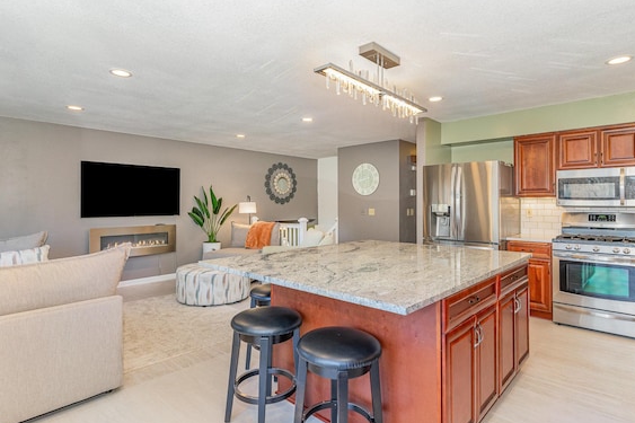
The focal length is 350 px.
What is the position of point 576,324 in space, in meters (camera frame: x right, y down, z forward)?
(2.64, 1.14, 3.58)

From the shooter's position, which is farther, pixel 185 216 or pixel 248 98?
pixel 185 216

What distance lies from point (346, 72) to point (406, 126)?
9.93ft

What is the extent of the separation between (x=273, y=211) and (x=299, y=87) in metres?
4.62

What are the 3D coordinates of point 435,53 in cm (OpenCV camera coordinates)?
(88, -117, 258)

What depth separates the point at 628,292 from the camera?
331cm

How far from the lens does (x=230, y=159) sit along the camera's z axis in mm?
6909

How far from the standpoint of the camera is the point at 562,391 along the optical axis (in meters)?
2.42

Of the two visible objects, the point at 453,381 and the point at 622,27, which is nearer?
the point at 453,381

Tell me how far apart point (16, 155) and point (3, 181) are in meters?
0.36

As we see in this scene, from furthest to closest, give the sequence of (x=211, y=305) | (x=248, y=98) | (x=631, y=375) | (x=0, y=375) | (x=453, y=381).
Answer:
(x=211, y=305)
(x=248, y=98)
(x=631, y=375)
(x=0, y=375)
(x=453, y=381)

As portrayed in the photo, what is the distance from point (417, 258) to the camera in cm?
247

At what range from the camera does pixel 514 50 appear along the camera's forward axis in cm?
251

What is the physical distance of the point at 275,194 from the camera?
25.4 ft

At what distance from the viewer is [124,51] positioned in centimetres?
256

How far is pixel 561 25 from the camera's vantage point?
2.16 metres

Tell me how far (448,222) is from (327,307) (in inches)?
108

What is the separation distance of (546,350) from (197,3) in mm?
3734

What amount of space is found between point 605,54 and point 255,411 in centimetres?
354

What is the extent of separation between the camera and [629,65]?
110 inches

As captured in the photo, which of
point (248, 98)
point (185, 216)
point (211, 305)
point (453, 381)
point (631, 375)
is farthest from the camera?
point (185, 216)

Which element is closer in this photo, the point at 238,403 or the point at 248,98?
the point at 238,403

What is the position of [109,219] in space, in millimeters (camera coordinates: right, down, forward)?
(-3147, 115, 5465)
